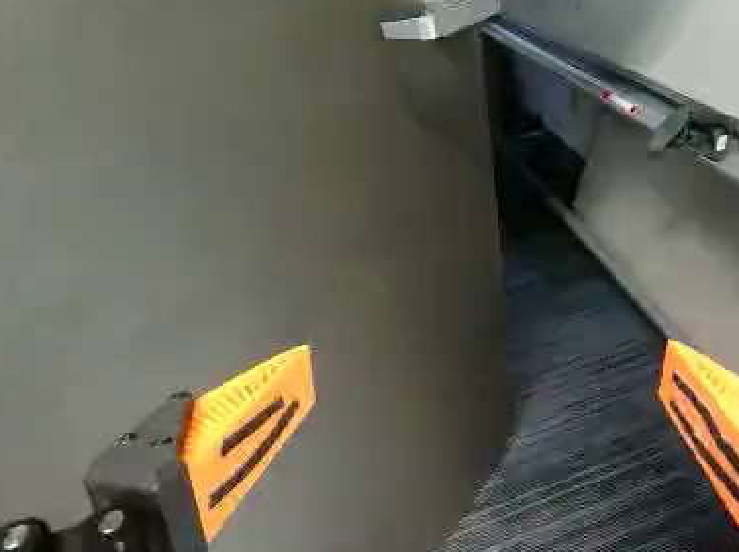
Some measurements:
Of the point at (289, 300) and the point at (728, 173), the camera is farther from the point at (728, 173).
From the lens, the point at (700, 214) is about 96 centimetres away.
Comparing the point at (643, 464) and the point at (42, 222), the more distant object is the point at (643, 464).
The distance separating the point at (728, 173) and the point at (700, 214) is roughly 35 centimetres.
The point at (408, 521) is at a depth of 86 centimetres.
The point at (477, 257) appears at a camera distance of 75 centimetres.
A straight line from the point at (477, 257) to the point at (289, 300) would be 35 centimetres long.
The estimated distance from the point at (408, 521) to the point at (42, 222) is 74 centimetres.
